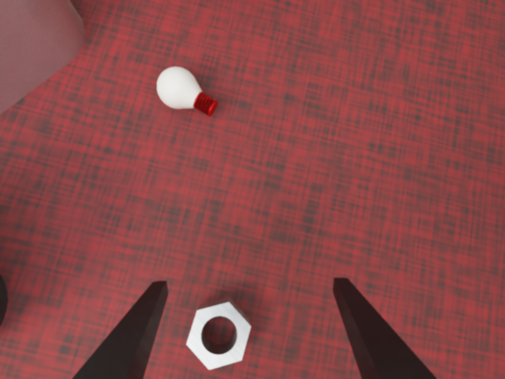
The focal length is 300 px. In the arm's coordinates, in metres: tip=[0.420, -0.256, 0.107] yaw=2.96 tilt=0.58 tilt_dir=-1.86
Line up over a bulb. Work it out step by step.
Bulb: pixel (184, 91)
Where the gripper would land: (242, 269)
Error right in the picture ~ -0.035 m
Error up in the picture ~ 0.109 m
Picture right, in the arm's axes = (cos(yaw), sin(yaw)) = (cos(2.96), sin(2.96)) = (-0.984, 0.181)
Picture up, in the arm's axes = (-sin(yaw), cos(yaw)) = (-0.181, -0.984)
Move = error right * picture right + error up * picture up = -0.035 * (-0.984, 0.181) + 0.109 * (-0.181, -0.984) = (0.015, -0.114) m
Goal = tip + move = (0.420, -0.256) + (0.015, -0.114) = (0.435, -0.370) m
Distance to move = sqrt(0.015**2 + (-0.114)**2) = 0.115 m
Lined up already (within 0.02 m)? 0.115 >= 0.02, so no
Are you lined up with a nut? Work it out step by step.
Nut: pixel (214, 350)
Where the gripper would land: (242, 269)
Error right in the picture ~ -0.017 m
Error up in the picture ~ -0.044 m
Picture right, in the arm's axes = (cos(yaw), sin(yaw)) = (cos(2.96), sin(2.96)) = (-0.984, 0.181)
Picture up, in the arm's axes = (-sin(yaw), cos(yaw)) = (-0.181, -0.984)
Move = error right * picture right + error up * picture up = -0.017 * (-0.984, 0.181) + (-0.044) * (-0.181, -0.984) = (0.025, 0.040) m
Goal = tip + move = (0.420, -0.256) + (0.025, 0.040) = (0.445, -0.216) m
Distance to move = sqrt(0.025**2 + 0.040**2) = 0.047 m
Lined up (within 0.02 m)? 0.047 >= 0.02, so no
